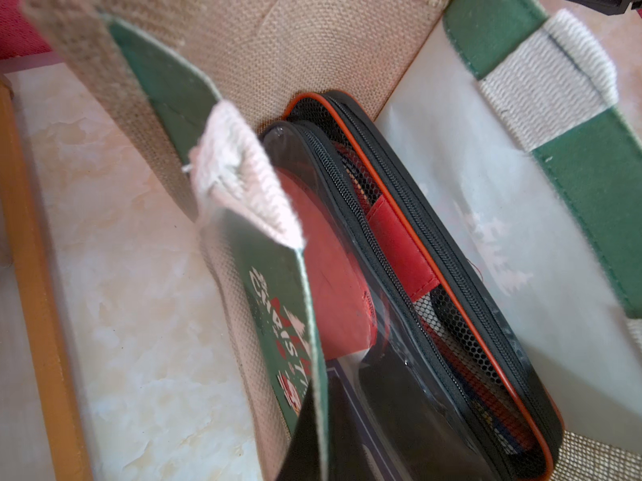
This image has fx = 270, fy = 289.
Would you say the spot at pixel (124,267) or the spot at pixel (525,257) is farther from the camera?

The spot at pixel (124,267)

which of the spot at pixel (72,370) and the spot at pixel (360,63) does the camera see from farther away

The spot at pixel (72,370)

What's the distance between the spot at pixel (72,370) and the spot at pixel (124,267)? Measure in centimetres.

Roughly 9.3 cm

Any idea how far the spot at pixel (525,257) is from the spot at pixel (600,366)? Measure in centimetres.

Roughly 5.9 cm

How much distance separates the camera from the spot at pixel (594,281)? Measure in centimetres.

Roughly 11.8 cm

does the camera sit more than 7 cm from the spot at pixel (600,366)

Yes

